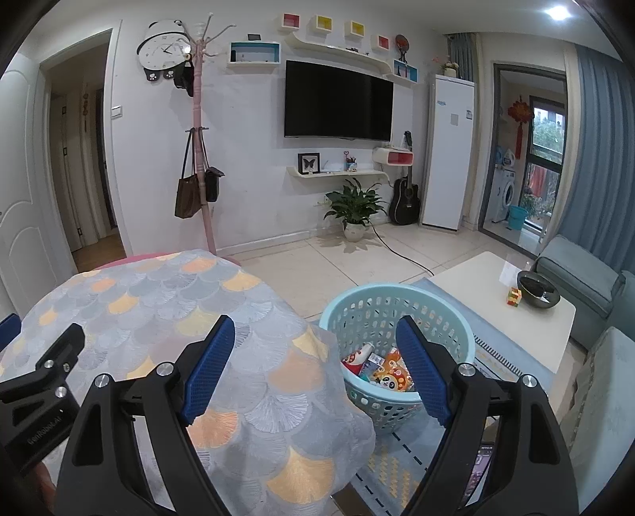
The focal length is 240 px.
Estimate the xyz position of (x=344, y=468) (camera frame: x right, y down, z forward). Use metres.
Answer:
(0.023, 0.177, 0.149)

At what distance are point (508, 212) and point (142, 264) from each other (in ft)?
13.625

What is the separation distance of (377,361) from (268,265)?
1.397m

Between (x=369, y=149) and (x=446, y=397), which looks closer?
(x=446, y=397)

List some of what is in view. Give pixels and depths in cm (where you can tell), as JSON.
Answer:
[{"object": "low white table", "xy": [496, 286], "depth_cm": 87.6}, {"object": "basket", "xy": [357, 314], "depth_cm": 47.3}, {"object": "dark bowl", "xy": [538, 294]}, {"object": "small cube", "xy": [515, 296], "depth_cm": 75.6}, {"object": "trash", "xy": [381, 367], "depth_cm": 44.1}]

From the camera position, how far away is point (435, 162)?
2150mm

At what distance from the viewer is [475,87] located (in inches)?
64.69

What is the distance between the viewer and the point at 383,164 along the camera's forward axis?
2.193m

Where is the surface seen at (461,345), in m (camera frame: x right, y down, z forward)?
(0.241, 0.145, 0.342)

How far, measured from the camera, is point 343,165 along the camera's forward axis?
201.5 centimetres

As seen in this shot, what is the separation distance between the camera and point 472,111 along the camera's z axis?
1745 millimetres

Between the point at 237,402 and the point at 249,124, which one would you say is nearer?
the point at 237,402

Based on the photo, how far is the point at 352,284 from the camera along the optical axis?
1.578 metres

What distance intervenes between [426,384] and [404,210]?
2603 millimetres

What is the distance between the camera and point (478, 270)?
99.6 cm

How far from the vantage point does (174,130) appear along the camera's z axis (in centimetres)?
126.7

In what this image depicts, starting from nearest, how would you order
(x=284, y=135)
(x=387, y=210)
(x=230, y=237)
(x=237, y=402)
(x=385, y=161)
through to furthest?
1. (x=237, y=402)
2. (x=284, y=135)
3. (x=230, y=237)
4. (x=385, y=161)
5. (x=387, y=210)

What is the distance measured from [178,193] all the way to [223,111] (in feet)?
2.209
